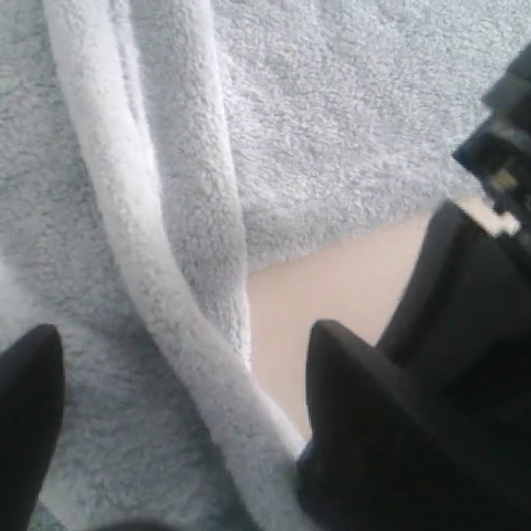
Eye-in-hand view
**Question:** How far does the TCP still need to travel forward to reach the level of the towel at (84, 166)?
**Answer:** 2 inches.

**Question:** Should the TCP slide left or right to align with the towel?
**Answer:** Left.

